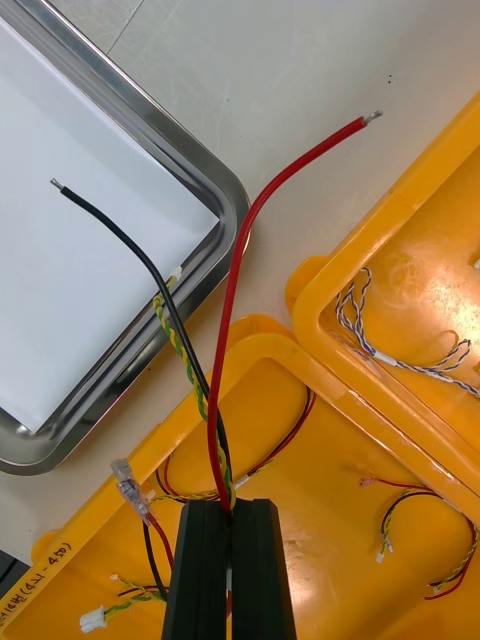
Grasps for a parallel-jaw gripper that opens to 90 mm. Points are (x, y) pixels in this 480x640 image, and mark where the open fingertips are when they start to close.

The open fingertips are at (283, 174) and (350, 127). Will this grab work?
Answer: No

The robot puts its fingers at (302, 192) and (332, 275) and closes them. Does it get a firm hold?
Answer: No

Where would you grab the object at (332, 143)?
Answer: [[310, 119], [337, 174]]

